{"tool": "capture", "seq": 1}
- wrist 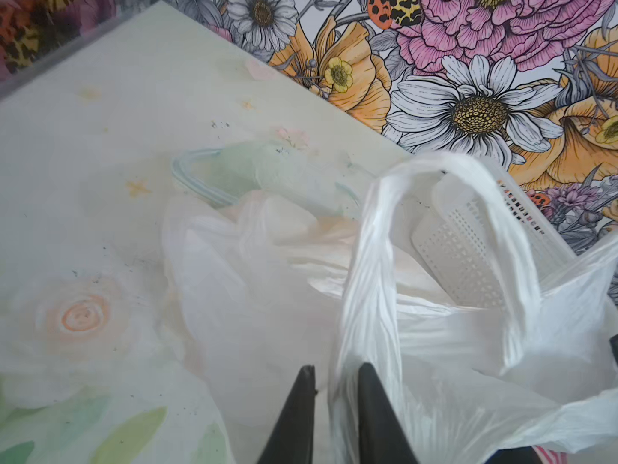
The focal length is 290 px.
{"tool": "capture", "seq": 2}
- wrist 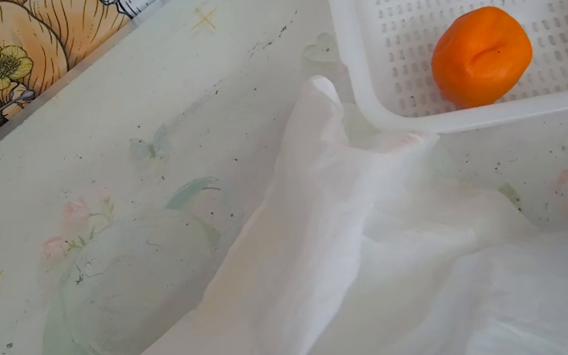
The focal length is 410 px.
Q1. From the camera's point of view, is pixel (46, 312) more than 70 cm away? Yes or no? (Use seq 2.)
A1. No

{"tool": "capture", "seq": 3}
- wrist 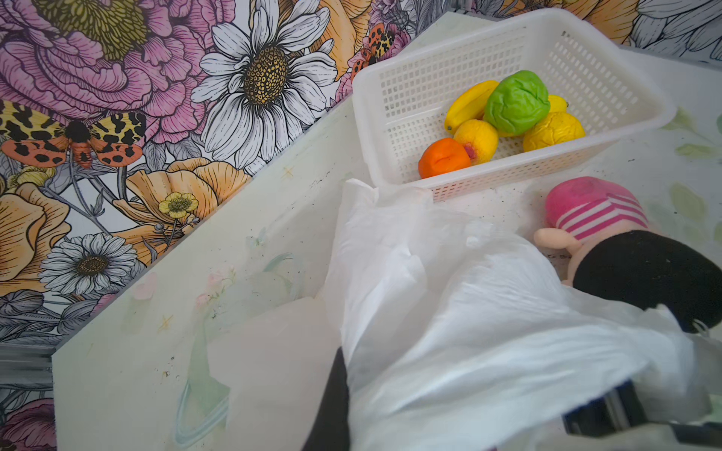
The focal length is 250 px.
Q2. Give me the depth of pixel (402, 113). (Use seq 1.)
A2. The camera is 58 cm from pixel (402, 113).

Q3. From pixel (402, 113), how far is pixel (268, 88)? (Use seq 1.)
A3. I'd say 28 cm.

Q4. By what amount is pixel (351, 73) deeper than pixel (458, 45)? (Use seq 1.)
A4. About 9 cm.

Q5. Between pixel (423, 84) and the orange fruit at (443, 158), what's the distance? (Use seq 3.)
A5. It's about 18 cm.

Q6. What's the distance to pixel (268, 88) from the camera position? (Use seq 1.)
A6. It's about 52 cm away.

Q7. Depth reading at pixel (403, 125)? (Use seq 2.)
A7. About 28 cm from the camera.

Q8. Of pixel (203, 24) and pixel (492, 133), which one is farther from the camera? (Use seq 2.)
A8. That's pixel (203, 24).

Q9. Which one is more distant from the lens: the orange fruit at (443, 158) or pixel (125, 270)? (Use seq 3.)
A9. Pixel (125, 270) is farther.

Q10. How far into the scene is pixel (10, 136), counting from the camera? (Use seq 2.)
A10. Roughly 45 cm from the viewpoint.

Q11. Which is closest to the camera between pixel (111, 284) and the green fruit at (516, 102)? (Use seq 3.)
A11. The green fruit at (516, 102), by the look of it.

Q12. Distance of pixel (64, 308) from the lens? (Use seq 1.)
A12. The camera is 27 cm from pixel (64, 308).

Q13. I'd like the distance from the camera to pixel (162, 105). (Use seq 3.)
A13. Around 40 cm.

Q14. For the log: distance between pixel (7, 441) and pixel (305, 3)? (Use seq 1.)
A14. It comes to 60 cm.

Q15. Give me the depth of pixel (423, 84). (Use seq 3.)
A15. Estimated at 47 cm.

